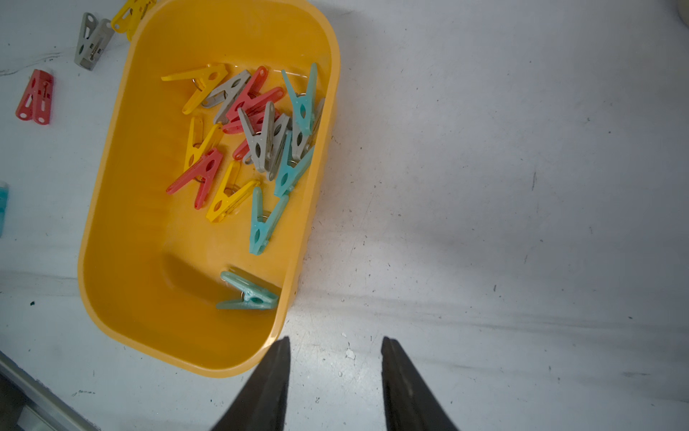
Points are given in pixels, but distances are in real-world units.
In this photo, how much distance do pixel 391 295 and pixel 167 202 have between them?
0.739 ft

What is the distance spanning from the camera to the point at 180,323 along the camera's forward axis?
19.7cm

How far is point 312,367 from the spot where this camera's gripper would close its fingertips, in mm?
140

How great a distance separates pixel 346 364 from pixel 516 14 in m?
0.314

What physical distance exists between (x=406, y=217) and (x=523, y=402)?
6.26 inches

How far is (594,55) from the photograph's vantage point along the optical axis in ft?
0.635

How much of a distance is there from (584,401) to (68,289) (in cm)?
48.0

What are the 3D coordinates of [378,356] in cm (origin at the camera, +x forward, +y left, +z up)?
(20.4, -3.5, -11.1)

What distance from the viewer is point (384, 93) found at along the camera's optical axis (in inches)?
8.57

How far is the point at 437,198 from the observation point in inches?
8.07

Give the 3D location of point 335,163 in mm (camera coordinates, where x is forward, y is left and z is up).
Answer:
(220, 1, 44)

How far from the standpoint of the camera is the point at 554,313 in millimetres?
186

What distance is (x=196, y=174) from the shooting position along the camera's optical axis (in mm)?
219

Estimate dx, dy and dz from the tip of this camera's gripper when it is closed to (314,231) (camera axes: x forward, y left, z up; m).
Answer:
(0.124, 0.021, 0.038)

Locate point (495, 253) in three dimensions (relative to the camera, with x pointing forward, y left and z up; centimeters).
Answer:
(19.5, -12.8, -2.8)

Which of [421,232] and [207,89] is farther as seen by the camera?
[207,89]

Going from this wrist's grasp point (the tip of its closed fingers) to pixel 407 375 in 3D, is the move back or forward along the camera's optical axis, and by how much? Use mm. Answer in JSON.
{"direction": "back", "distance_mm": 22}

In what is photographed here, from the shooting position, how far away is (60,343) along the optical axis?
0.831ft

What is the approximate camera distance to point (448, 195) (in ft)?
0.668

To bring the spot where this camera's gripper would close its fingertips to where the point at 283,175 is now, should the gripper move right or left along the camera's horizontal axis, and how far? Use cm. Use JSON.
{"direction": "left", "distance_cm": 4.8}

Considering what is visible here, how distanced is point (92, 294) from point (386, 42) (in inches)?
12.14

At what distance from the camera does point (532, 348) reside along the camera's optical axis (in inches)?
7.36

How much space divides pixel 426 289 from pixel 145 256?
25.2cm

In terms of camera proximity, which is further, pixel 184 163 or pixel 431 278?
pixel 184 163
